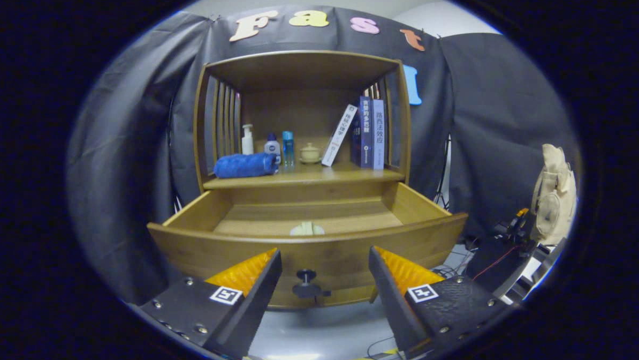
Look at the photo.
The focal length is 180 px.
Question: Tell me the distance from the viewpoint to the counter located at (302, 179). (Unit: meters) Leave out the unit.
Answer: 0.435

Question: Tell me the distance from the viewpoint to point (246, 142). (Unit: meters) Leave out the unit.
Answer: 0.611

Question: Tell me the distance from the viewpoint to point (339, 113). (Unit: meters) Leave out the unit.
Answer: 0.703

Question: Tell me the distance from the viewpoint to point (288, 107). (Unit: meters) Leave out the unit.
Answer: 0.673

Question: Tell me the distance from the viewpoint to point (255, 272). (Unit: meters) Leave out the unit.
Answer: 0.098

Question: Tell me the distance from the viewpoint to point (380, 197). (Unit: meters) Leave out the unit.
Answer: 0.551

